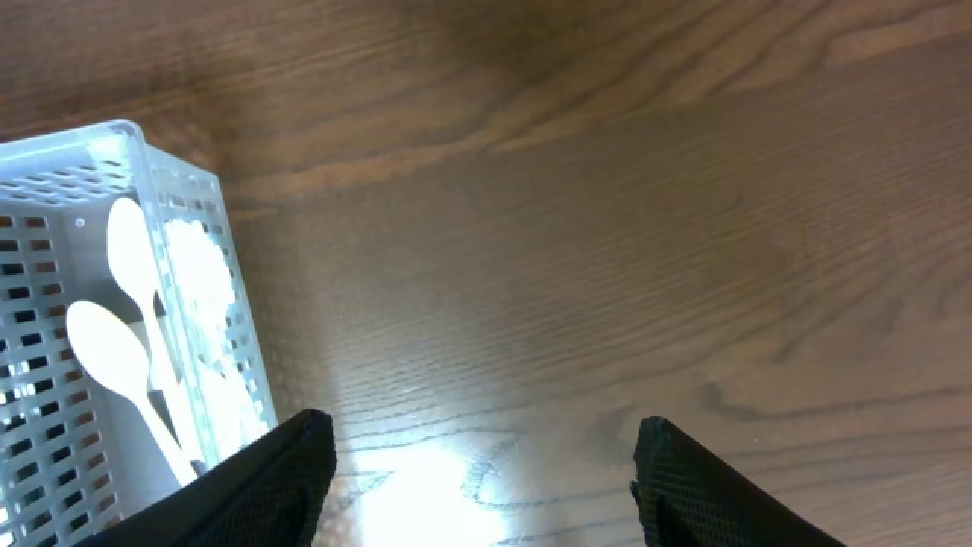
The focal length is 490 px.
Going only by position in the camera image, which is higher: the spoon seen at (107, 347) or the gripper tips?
the spoon seen at (107, 347)
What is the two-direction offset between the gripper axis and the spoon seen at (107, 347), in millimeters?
225mm left; 91mm down
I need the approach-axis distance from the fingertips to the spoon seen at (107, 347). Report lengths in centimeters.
17.4cm
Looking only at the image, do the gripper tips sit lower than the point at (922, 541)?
no
